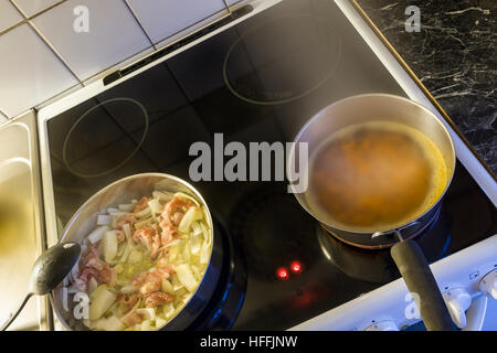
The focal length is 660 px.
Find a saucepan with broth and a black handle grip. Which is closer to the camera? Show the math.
Saucepan with broth: pixel (379, 182), depth ≈ 79.5 cm
Black handle grip: pixel (422, 286), depth ≈ 66.0 cm
Compare the depths: 66.0 < 79.5
Closer to the camera: black handle grip
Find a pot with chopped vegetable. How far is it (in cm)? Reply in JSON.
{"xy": [139, 257], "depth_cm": 84.8}
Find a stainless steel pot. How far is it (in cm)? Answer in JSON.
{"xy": [411, 226], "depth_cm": 72.5}
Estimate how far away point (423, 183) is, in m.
0.78
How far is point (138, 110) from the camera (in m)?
1.04
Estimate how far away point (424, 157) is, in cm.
79.3
